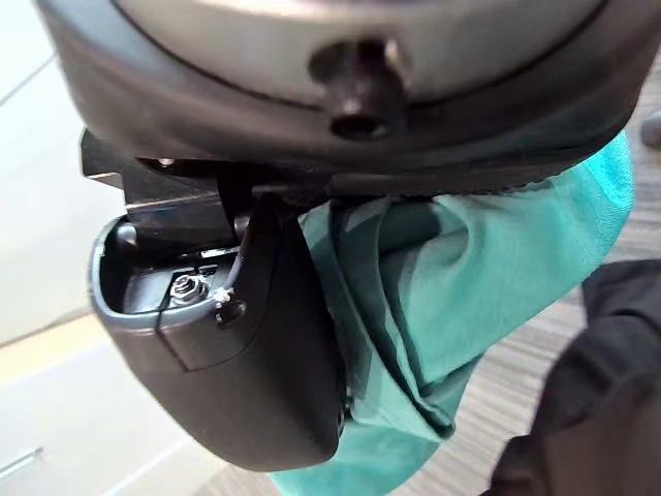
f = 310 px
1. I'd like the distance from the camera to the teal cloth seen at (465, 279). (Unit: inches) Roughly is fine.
3 inches.
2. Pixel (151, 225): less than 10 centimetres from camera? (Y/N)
Y.
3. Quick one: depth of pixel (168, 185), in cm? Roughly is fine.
6 centimetres.
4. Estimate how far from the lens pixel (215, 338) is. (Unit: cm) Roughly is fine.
6 centimetres.
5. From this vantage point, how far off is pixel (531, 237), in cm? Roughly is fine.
9 centimetres.
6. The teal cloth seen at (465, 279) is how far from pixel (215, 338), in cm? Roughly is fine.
7 centimetres.
